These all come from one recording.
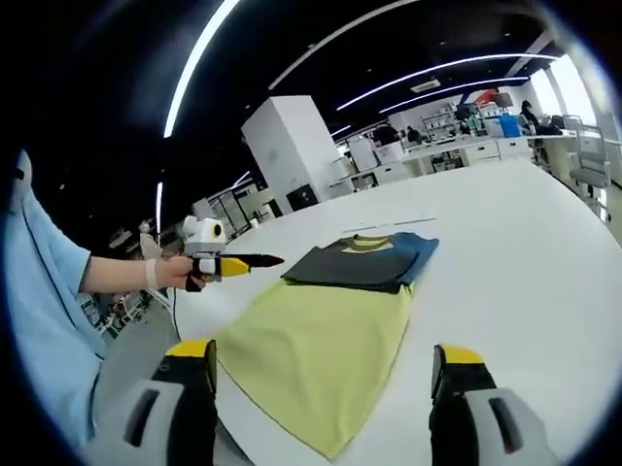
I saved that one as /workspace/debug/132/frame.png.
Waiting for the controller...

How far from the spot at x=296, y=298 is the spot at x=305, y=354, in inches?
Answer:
6.1 inches or so.
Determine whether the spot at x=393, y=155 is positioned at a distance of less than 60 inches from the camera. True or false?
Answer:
False
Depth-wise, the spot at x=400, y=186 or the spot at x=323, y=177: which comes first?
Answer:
I'd say the spot at x=400, y=186.
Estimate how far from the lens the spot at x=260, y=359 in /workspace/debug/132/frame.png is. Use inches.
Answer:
The depth is 10.6 inches.
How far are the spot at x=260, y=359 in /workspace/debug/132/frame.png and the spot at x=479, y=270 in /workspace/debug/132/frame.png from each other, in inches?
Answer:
That's roughly 13.9 inches.
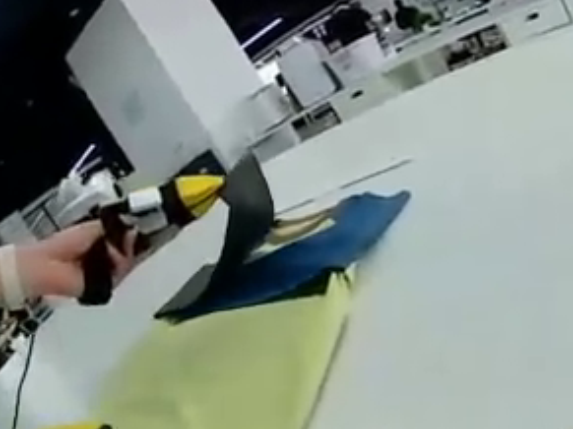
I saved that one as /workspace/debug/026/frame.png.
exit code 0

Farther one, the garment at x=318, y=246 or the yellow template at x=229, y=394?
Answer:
The garment, it's more distant.
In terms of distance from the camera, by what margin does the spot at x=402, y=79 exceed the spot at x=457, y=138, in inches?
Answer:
The spot at x=402, y=79 sits 80.9 inches further back.
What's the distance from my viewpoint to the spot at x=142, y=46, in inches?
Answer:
About 111.6 inches.
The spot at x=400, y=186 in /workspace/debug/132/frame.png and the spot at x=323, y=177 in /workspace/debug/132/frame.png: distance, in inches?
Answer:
approx 86.9 inches
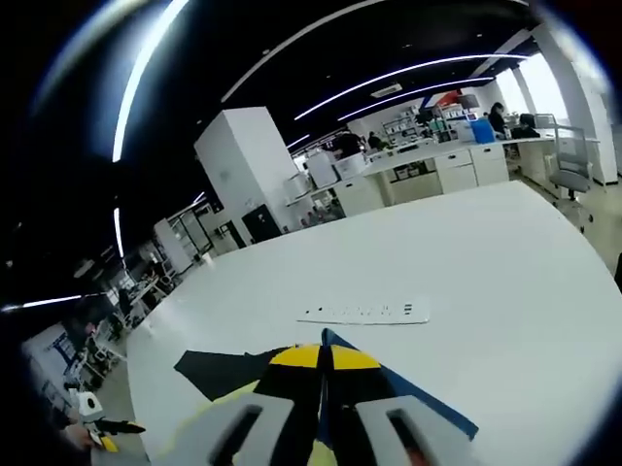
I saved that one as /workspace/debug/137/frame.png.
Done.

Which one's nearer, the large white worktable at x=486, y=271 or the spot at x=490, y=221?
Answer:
That's the large white worktable at x=486, y=271.
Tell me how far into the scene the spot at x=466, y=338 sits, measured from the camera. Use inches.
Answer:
8.9 inches, roughly.
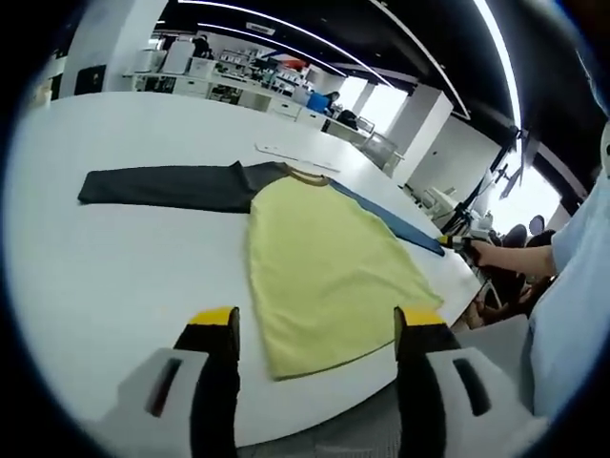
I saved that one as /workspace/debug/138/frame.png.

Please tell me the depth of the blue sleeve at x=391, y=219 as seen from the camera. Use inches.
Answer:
I'd estimate 21.3 inches.
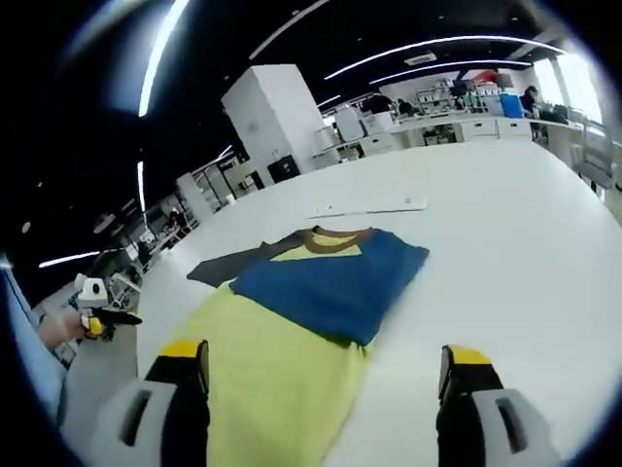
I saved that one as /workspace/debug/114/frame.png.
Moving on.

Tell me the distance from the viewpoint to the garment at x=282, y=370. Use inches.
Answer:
That's 7.2 inches.
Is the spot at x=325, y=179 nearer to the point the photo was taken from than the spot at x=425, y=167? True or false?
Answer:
False
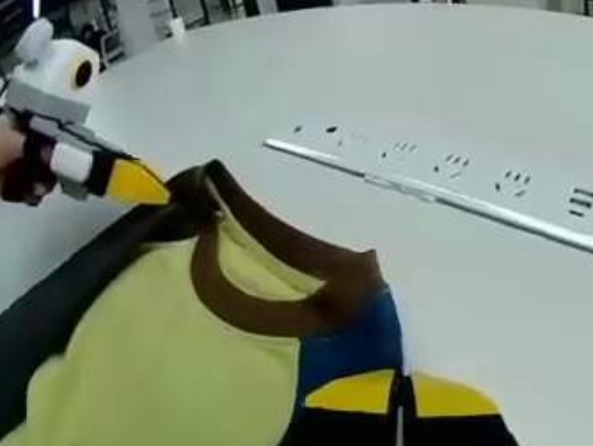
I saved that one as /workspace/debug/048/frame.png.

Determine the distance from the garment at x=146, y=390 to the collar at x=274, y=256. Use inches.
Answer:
Estimated: 3.8 inches.
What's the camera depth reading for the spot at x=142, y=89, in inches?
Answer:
Looks like 28.0 inches.
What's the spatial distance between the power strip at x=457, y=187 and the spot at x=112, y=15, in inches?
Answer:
Straight line: 238.1 inches.
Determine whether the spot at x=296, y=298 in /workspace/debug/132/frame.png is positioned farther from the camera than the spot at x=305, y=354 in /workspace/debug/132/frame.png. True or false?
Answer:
True
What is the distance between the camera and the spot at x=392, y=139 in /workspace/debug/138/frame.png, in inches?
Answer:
I'd estimate 161.2 inches.
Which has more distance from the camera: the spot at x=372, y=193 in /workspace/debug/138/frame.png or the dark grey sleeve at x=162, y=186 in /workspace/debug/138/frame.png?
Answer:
Probably the spot at x=372, y=193 in /workspace/debug/138/frame.png.
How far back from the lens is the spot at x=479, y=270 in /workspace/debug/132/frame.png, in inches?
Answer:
9.1 inches from the camera.
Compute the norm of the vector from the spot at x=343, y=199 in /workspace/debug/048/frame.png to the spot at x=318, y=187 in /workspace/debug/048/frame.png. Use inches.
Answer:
Looks like 1.0 inches.
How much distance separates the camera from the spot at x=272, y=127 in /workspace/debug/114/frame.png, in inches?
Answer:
It's 94.1 inches away.
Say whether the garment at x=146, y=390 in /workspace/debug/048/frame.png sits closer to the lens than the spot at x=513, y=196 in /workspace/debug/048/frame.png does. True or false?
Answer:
True
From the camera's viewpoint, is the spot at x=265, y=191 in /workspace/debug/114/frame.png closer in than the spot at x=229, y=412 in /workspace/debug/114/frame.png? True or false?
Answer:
False
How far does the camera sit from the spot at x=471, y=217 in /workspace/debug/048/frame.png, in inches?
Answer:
Maybe 7.3 inches.
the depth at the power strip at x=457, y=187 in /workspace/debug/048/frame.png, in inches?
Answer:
Its depth is about 8.1 inches.
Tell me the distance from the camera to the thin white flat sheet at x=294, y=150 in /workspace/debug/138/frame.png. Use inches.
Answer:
Roughly 24.7 inches.
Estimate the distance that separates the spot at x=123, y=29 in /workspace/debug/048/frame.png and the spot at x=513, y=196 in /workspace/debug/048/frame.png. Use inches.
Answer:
I'd say 239.0 inches.
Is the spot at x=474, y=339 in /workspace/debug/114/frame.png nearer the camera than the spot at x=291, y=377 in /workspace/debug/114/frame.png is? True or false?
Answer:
True
